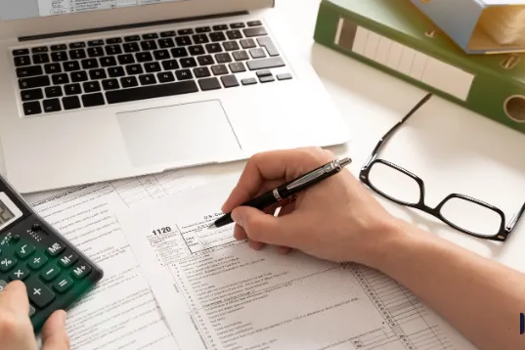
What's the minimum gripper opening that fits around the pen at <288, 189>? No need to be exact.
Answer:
around 11 mm
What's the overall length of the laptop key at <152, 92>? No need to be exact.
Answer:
around 89 mm
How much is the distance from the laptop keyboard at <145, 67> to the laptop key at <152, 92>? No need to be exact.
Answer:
around 38 mm
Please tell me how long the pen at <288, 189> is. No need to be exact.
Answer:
around 131 mm
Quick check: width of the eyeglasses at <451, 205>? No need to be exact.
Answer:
around 143 mm
